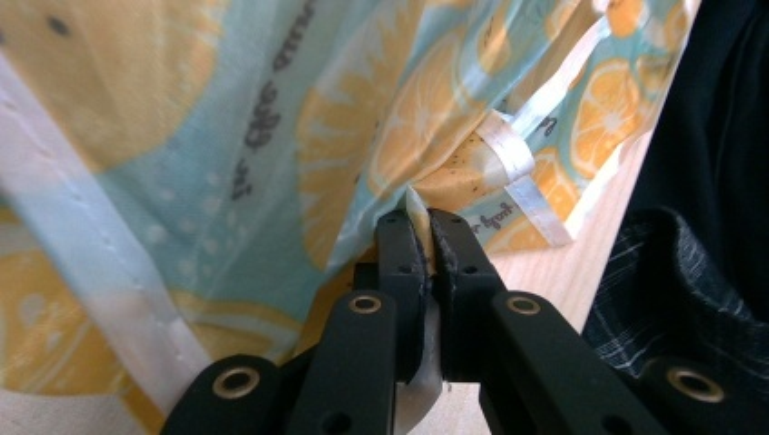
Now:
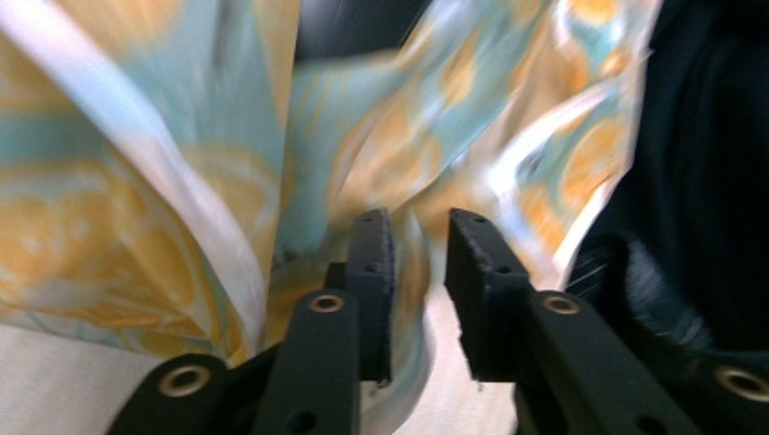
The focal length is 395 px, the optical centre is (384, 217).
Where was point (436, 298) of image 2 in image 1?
hidden
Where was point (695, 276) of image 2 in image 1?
[738, 256]
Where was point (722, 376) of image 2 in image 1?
on the gripper
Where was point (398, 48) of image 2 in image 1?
out of view
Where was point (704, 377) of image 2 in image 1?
on the gripper
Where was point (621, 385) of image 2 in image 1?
on the gripper
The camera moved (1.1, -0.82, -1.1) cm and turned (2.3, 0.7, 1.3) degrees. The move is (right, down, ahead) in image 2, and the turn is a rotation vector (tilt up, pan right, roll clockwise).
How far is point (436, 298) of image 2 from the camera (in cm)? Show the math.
Same point in image 1: hidden, so can't triangulate
Depth ≈ 13.5 cm
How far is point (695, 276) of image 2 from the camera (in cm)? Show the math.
Same point in image 1: (738, 256)
Lens distortion: small
Corrected for the turn = (738, 256) rotated by (-2.3, -0.7, -1.3) degrees = (732, 264)
Shift in x = 732 - 695 = 37 px
Pixels from centre = 732 - 384 = 348 px
Depth = (focal length * move right - pixels from centre * move ahead) / shift = (395 * 1.1 - 348 * (-1.1)) / 37 = (434.5 - (-382.8)) / 37 = 817.3 / 37 = 22.1 cm
